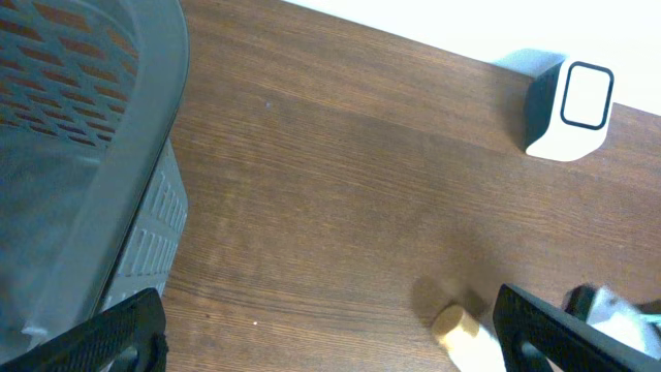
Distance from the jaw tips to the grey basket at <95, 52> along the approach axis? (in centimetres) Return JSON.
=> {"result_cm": 16}
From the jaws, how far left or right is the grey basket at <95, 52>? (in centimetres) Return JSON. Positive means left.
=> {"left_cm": 15}
